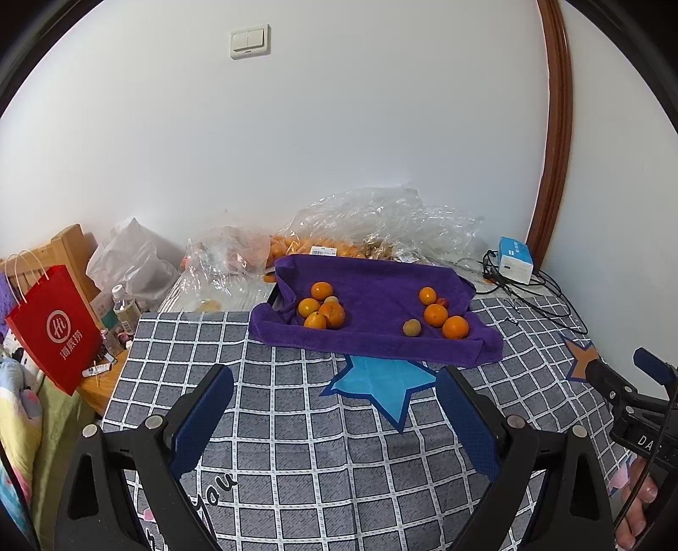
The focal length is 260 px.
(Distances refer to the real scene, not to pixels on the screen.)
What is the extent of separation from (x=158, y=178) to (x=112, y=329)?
0.441 m

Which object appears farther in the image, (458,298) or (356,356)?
(458,298)

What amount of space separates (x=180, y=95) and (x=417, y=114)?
562 mm

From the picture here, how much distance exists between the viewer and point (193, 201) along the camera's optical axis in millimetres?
564

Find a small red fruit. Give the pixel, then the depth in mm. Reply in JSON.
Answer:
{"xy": [442, 302], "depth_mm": 424}

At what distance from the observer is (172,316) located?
383mm

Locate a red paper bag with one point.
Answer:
[51, 326]

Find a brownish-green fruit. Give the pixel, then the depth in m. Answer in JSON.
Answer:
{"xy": [412, 327], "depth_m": 0.373}

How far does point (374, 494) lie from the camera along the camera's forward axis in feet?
0.666

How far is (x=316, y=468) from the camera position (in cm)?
22.5

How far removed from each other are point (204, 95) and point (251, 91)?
0.118 metres

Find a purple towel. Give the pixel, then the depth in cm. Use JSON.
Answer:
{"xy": [373, 293], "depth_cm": 47.0}

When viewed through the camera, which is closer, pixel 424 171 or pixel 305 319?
pixel 305 319

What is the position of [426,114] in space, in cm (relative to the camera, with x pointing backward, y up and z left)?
(-46.7, 41.0, -21.0)

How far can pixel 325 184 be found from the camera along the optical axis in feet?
1.852

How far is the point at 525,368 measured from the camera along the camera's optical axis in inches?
12.54

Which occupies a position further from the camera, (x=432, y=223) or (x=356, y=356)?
(x=432, y=223)

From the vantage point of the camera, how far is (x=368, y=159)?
534mm

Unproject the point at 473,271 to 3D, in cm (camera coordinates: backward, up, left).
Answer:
(-54.4, 5.1, -32.2)

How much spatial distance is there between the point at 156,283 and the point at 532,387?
0.809 metres

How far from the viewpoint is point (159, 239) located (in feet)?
2.008
